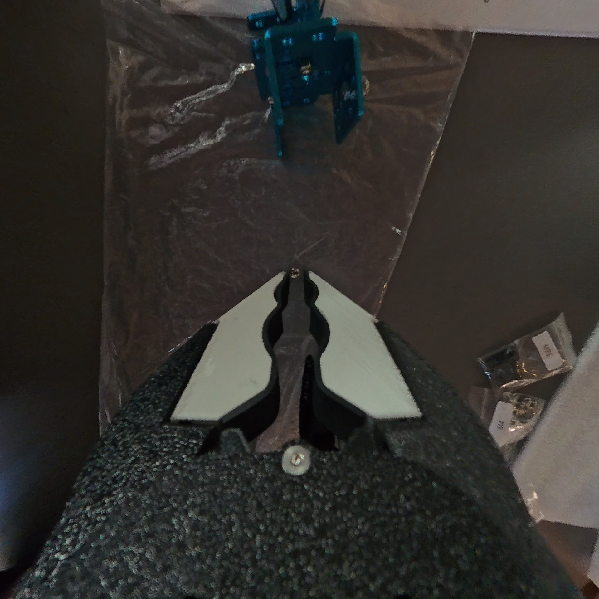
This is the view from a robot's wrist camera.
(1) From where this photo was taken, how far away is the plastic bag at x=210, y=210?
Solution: 14.8 cm
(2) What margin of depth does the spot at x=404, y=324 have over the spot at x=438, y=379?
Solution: 9.6 cm
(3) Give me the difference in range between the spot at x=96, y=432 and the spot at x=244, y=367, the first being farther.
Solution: 11.4 cm
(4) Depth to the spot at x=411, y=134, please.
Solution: 13.7 cm
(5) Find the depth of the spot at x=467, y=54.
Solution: 12.7 cm
